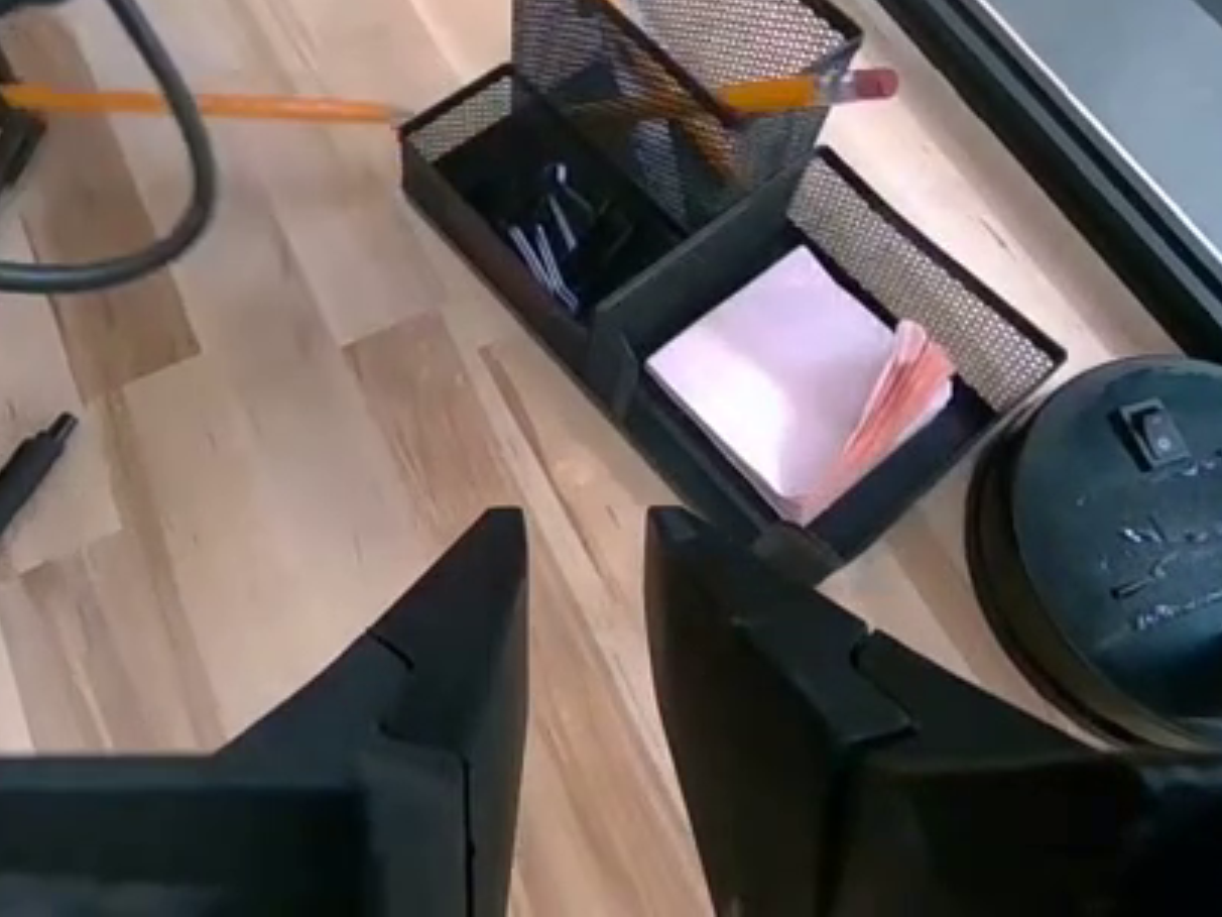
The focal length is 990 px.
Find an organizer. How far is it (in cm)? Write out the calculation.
Position in the image: (497, 131)
Opposite edges: (535, 86), (931, 482)
Size in pixels = √((931 - 535)² + (482 - 86)²) = 560 px
True size ≈ 19.3 cm
Depth = focal length × true size / size in pixels = 990 × 19.3 / 560 = 34.1 cm
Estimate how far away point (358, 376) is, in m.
0.34
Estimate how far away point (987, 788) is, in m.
0.04
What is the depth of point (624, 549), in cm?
31.7
